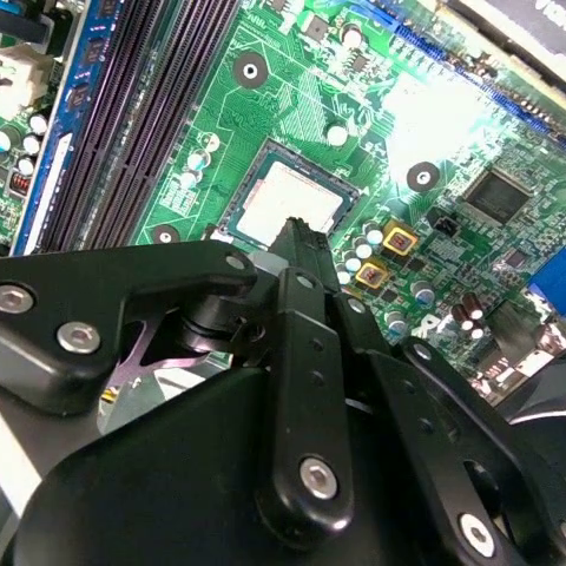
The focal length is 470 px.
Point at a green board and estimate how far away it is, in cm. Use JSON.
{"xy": [406, 112], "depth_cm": 16.7}
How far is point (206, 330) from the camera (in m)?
0.110
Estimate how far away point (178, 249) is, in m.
0.106
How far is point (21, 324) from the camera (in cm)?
6.8
